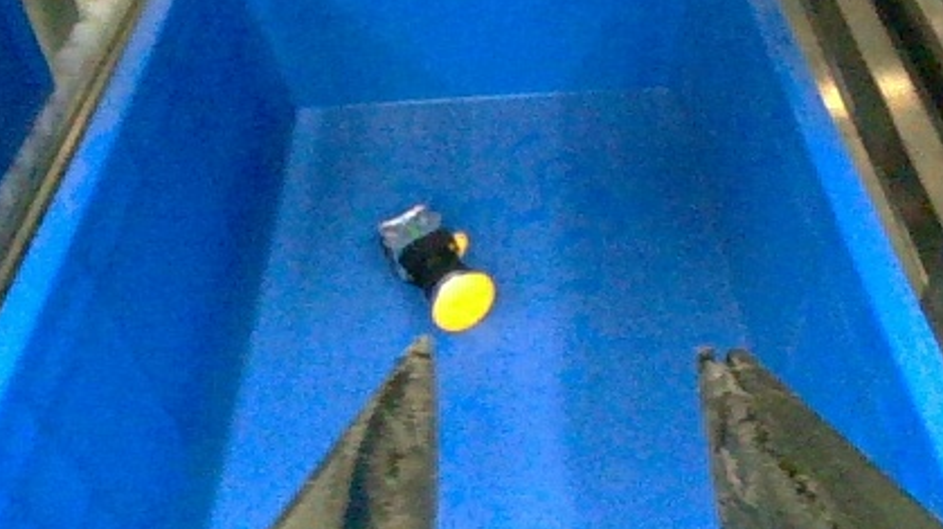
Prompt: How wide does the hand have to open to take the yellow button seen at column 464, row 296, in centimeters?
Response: Best guess: 3.4 cm.

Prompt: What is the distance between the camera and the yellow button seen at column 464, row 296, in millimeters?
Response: Looks like 523 mm.

